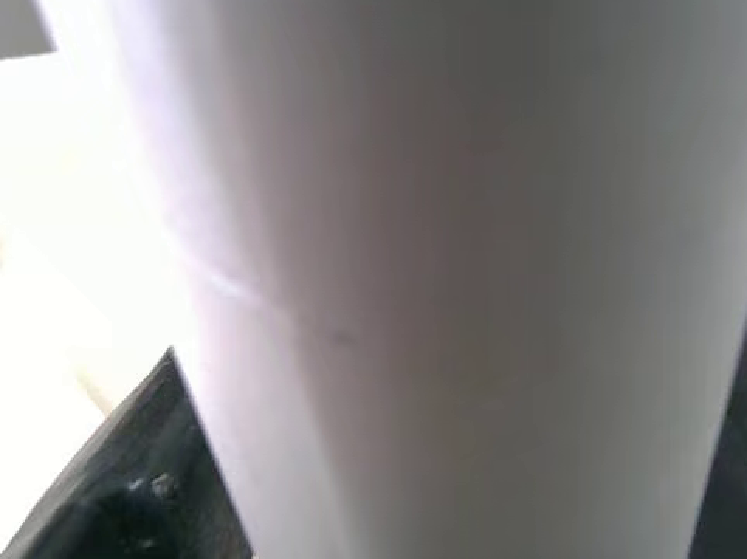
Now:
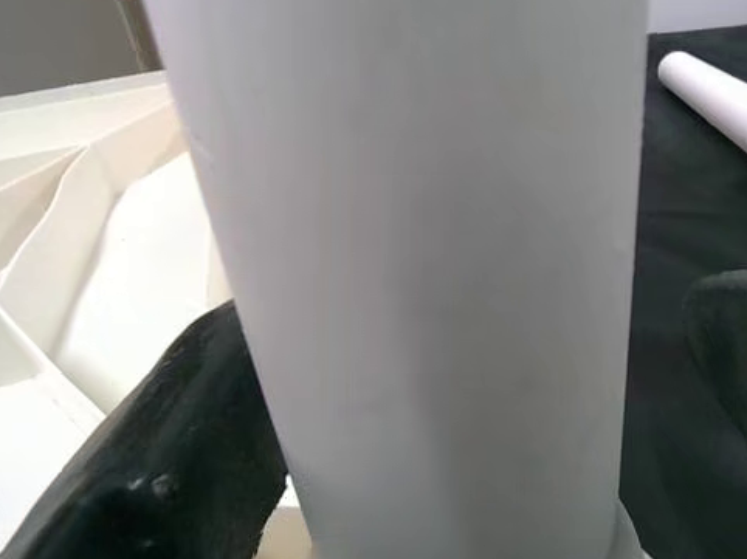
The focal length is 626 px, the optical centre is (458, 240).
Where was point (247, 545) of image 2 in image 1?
on the gripper
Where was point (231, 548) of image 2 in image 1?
on the gripper
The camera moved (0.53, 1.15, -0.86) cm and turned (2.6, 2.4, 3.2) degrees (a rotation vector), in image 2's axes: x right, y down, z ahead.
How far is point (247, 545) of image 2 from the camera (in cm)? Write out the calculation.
Match in image 1: it moves with the camera, so can't triangulate
Depth ≈ 6.9 cm
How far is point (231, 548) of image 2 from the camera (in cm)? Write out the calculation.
Match in image 1: it moves with the camera, so can't triangulate
Depth ≈ 6.6 cm
